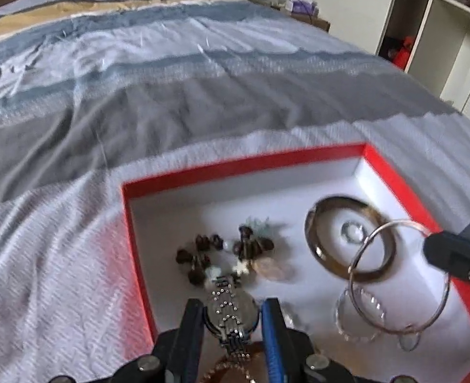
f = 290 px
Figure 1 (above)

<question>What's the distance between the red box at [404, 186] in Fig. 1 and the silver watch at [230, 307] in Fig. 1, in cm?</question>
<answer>They're about 17.8 cm apart.</answer>
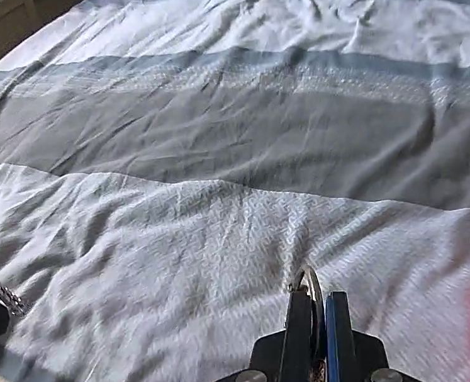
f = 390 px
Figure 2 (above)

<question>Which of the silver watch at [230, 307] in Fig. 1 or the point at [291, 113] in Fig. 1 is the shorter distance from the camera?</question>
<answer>It looks like the silver watch at [230, 307] in Fig. 1 is nearer.</answer>
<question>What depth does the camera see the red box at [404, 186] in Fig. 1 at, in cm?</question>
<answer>20.7 cm from the camera.</answer>
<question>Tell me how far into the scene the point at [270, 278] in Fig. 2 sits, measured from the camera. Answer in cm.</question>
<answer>Estimated at 24.4 cm.</answer>
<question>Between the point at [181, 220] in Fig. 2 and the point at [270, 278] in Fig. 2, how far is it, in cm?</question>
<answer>The distance is about 8.8 cm.</answer>
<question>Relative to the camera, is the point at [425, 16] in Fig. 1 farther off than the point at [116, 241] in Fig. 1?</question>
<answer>yes</answer>
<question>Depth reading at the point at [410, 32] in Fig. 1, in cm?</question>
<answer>That's 125.5 cm.</answer>
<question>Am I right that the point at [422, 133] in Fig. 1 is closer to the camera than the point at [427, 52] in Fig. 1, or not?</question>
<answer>yes</answer>
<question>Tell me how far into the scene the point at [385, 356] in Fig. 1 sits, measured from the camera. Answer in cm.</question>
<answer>I'd estimate 15.0 cm.</answer>
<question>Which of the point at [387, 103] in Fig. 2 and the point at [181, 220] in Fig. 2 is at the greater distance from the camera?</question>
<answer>The point at [387, 103] in Fig. 2 is further.</answer>
